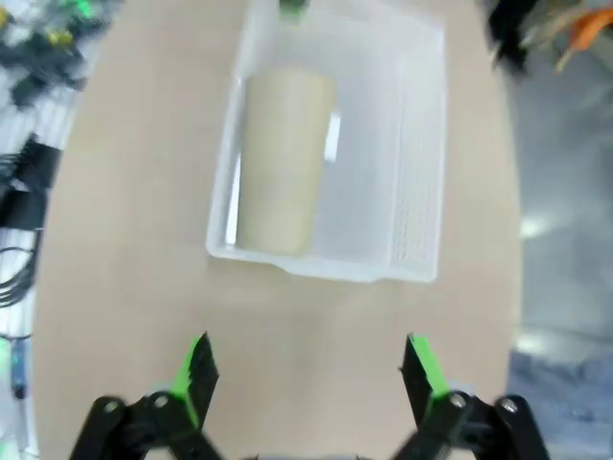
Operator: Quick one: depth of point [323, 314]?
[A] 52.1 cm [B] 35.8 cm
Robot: [B]
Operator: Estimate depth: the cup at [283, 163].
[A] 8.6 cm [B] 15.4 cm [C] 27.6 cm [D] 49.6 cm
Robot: [C]
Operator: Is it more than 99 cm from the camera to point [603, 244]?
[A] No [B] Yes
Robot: [B]
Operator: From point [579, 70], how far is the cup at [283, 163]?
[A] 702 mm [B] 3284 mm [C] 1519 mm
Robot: [B]
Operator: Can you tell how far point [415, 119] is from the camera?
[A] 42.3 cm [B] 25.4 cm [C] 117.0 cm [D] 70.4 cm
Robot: [A]
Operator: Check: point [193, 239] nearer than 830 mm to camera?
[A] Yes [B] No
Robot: [A]
